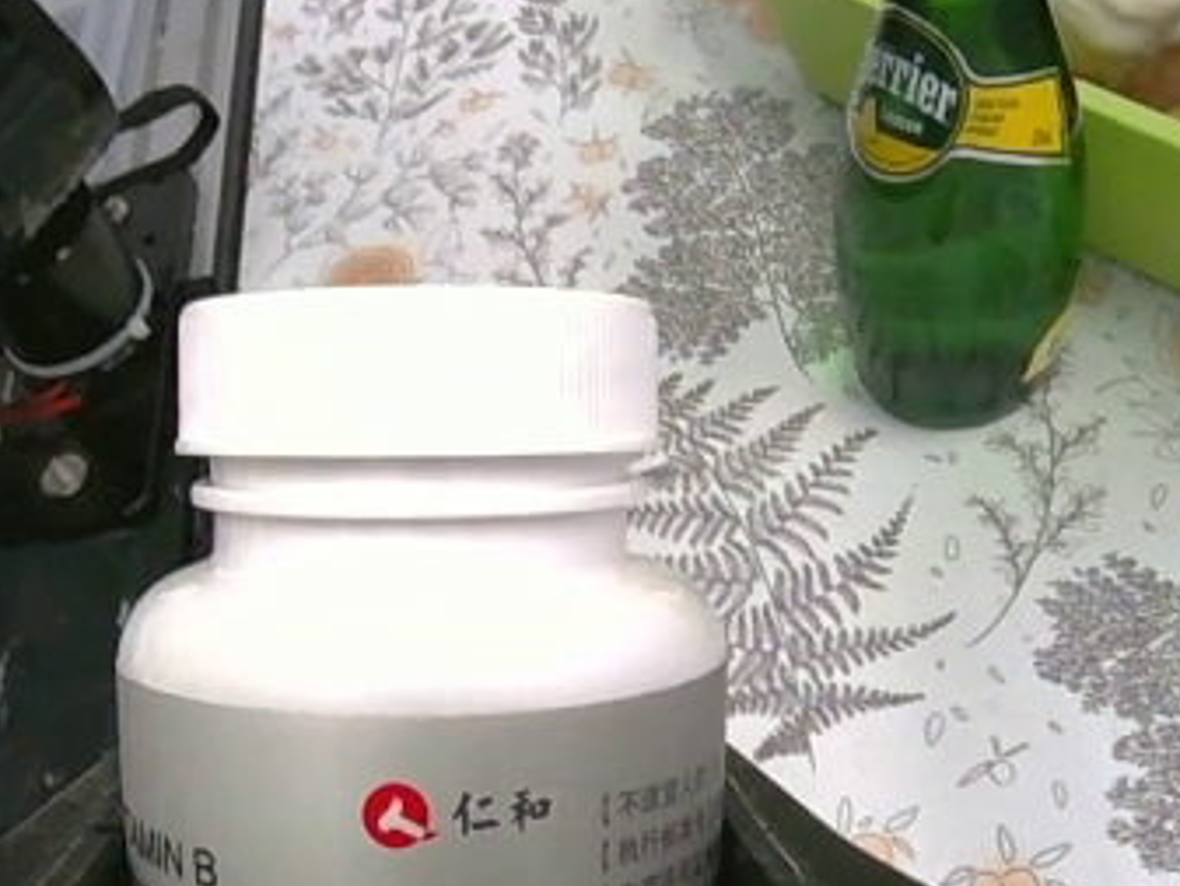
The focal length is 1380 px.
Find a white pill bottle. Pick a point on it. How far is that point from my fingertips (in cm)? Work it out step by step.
Where the fingertips would meet: pixel (433, 760), depth: about 14.9 cm
White pill bottle: pixel (425, 716), depth: about 9.3 cm
Ahead = object depth - fingertip depth = 9.3 - 14.9 = -5.6 cm
Right of the fingertips: about 0.0 cm
Down from the fingertips: about -1.0 cm
Distance = sqrt(ahead^2 + right^2 + down^2) = sqrt((-5.6)^2 + 0.0^2 + (-1.0)^2) = 5.7 cm
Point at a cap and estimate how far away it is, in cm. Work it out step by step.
Position in the image: (292, 372)
Opposite edges: (180, 371), (656, 371)
Apparent size = 656 - 180 = 476 px
Physical size: about 3.6 cm
Depth = focal length * physical size / apparent size = 1380 * 3.6 / 476 = 10.4 cm
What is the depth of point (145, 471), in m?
0.506
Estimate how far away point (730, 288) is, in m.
0.483
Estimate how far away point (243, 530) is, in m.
0.103
